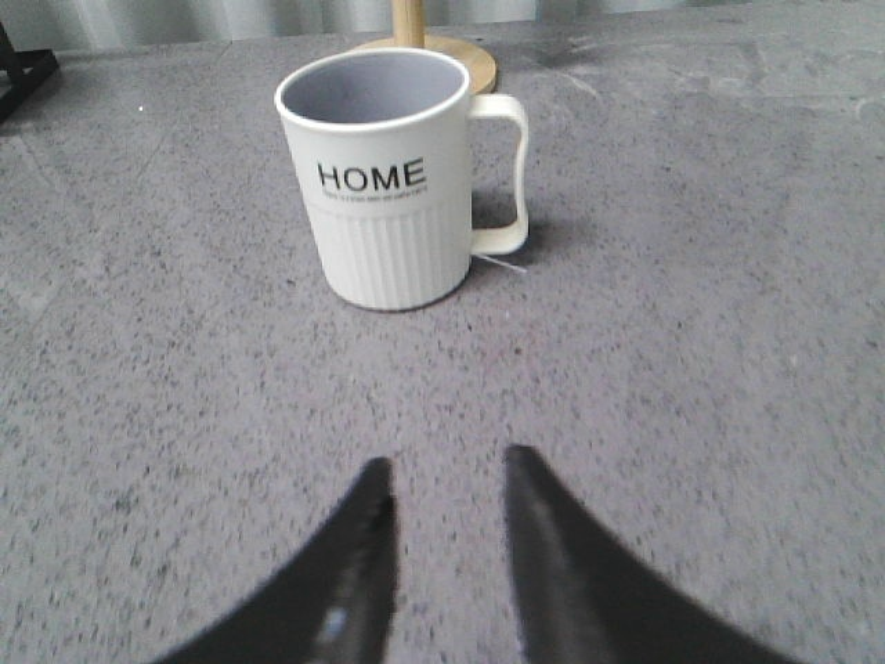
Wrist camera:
Is the target, the cup, left or right of where the fingers are?

Left

What's the along-axis gap between the gripper tips and the cup? (in centimeters)

~18.3 cm

Using the camera on my hand, how far up or down is the cup from where I point? (in centimeters)

Up by 2.5 cm

